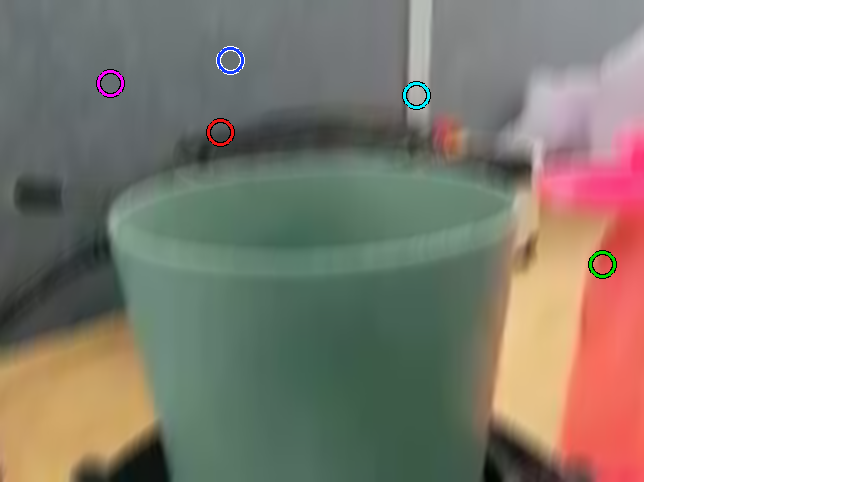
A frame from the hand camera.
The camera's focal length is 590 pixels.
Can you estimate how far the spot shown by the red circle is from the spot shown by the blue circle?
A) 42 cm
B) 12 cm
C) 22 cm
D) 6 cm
D
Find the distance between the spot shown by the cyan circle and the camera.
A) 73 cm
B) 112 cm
A
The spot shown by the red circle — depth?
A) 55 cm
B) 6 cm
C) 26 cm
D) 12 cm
A
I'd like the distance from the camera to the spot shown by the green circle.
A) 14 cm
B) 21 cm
B
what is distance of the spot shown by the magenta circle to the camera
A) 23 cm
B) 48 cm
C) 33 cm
B
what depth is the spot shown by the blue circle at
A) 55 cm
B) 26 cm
A
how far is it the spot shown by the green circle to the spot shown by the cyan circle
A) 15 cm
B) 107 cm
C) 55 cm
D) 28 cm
C
